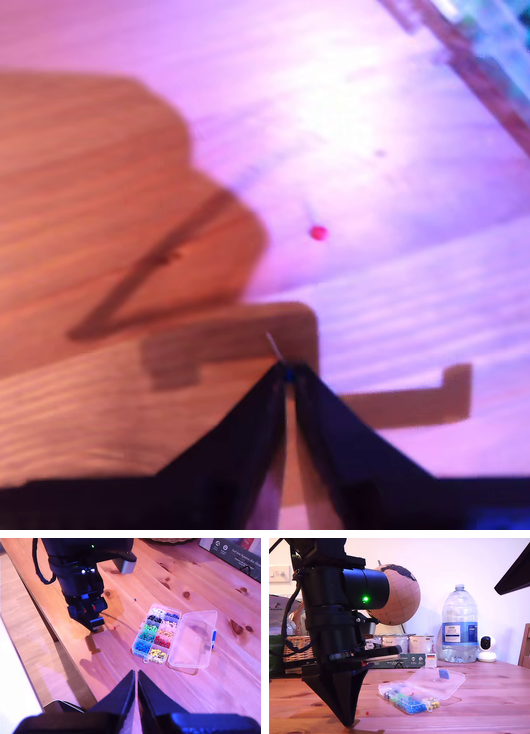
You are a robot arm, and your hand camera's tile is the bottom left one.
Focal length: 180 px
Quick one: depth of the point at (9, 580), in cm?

About 162.1cm.

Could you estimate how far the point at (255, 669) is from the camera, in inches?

About 12.9in.

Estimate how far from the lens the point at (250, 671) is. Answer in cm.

About 32.4cm.

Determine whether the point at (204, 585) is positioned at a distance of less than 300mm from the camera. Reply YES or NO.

NO.

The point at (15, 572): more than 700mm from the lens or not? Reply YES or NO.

YES.

